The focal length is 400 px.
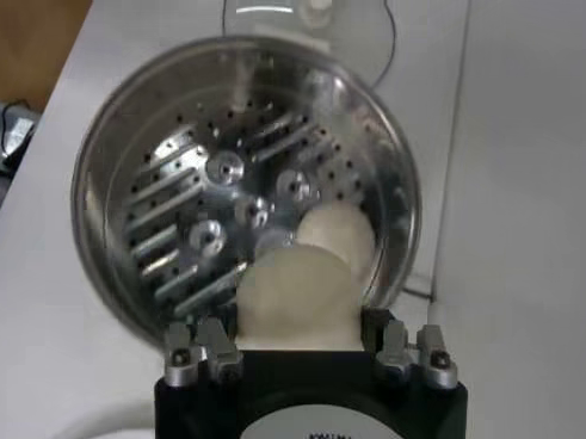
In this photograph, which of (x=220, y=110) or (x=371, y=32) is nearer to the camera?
(x=220, y=110)

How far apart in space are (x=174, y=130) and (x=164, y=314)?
18.6 cm

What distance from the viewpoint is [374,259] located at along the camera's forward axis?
37.5cm

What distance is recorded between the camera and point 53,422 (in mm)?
446

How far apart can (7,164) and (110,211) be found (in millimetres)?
835

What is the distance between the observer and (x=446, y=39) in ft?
2.23

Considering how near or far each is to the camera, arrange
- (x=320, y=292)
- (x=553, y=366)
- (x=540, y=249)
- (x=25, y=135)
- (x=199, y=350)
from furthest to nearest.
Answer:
1. (x=25, y=135)
2. (x=540, y=249)
3. (x=553, y=366)
4. (x=320, y=292)
5. (x=199, y=350)

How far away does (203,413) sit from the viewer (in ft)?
0.44

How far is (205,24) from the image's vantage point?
62.1 cm

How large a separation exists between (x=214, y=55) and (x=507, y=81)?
385mm

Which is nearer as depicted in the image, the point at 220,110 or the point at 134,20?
the point at 220,110

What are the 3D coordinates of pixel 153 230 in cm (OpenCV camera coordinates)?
(-13.5, 1.1, 37.7)

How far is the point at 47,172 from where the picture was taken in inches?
20.59

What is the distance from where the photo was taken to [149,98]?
377 mm

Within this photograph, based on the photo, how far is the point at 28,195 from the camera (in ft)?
1.68

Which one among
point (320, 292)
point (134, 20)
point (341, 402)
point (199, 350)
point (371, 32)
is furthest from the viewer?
point (371, 32)

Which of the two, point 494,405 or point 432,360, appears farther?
point 494,405

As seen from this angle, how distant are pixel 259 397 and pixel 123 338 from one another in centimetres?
40.6

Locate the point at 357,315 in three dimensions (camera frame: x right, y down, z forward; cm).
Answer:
(3.6, 5.3, 22.0)

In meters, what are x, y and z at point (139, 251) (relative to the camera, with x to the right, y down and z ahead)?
(-0.147, 0.030, 0.370)

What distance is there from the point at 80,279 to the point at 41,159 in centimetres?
17.8

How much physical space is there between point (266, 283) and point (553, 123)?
0.37 m

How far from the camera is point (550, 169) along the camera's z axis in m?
0.40
